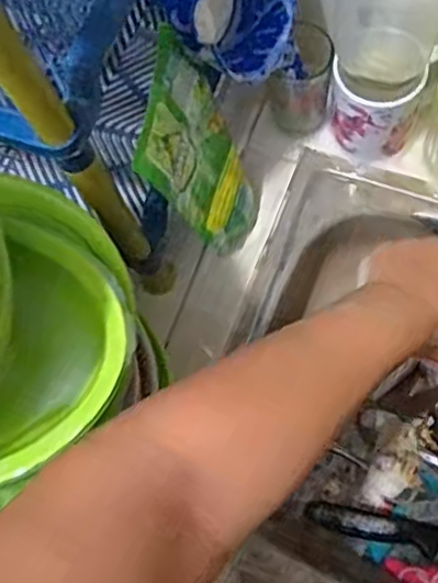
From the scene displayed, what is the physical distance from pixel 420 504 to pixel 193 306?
0.926 feet

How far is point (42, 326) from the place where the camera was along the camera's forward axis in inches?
15.35

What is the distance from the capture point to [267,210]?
61.3 centimetres

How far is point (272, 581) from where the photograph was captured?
0.528m

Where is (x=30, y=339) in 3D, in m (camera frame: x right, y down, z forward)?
(-0.103, 0.026, 0.389)

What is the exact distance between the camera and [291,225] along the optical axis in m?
0.607

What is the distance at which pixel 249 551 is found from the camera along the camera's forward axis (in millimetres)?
538

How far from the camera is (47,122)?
35.9 centimetres

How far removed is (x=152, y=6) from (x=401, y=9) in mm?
193

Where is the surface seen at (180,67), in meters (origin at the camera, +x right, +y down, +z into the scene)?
(-0.026, -0.163, 0.476)

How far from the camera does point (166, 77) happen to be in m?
0.459

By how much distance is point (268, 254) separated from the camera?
0.601m

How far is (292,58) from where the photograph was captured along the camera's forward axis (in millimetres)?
539

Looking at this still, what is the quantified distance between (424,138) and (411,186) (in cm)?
4.7

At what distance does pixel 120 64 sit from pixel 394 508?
1.492 feet

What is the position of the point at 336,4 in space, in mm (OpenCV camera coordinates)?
(96, -234, 511)

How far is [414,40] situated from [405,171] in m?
0.136
